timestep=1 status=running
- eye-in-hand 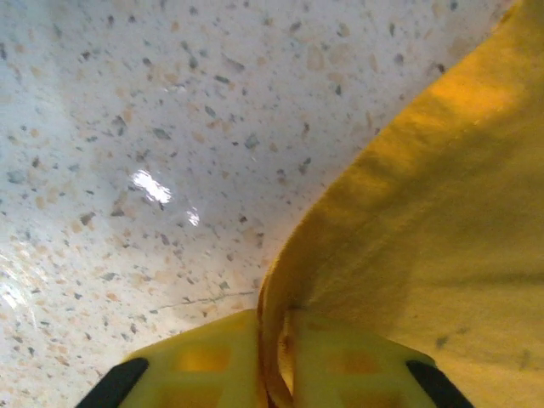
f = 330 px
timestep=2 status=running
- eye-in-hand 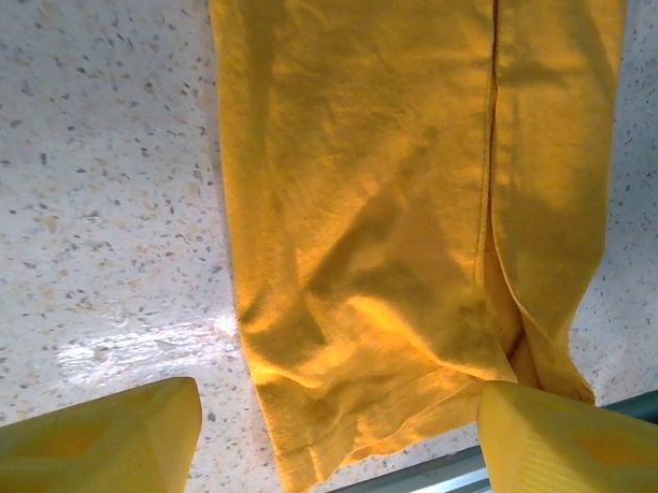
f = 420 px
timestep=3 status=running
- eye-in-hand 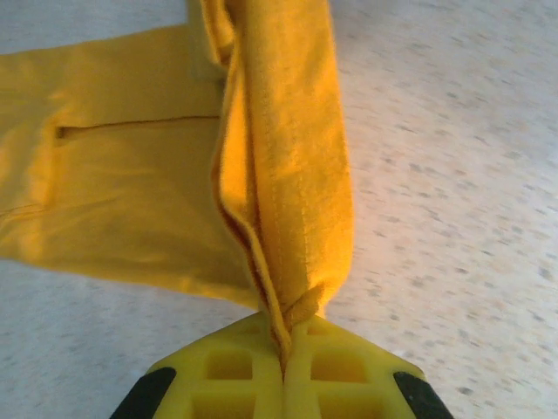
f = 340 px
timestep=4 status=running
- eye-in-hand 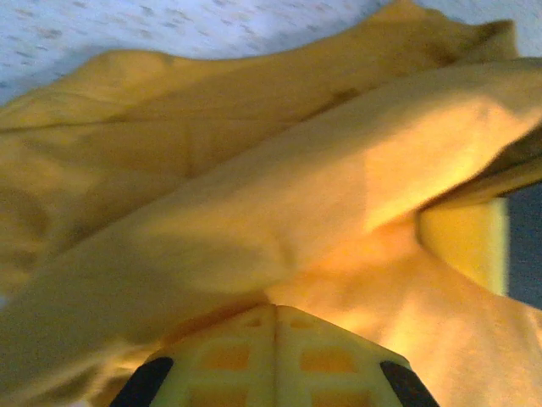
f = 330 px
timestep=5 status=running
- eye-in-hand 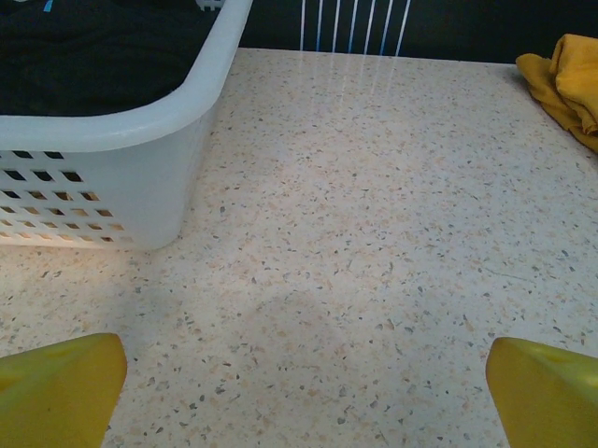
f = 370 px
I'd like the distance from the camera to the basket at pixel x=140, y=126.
10.6cm

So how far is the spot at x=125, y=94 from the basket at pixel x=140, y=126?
9.7cm

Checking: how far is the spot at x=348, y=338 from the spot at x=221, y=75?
12.9cm

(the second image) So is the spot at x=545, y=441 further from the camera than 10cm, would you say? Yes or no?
No

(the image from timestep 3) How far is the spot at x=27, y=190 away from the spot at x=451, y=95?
35.8cm

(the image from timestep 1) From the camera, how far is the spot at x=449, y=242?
8.2cm

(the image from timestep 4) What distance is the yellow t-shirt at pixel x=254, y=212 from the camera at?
9.2cm

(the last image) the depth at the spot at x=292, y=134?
28.7cm

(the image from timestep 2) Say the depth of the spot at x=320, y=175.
18.6cm

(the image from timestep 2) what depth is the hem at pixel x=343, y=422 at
20.8cm

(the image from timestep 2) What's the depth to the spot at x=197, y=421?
9.5cm

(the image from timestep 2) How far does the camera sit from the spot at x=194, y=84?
16.6cm

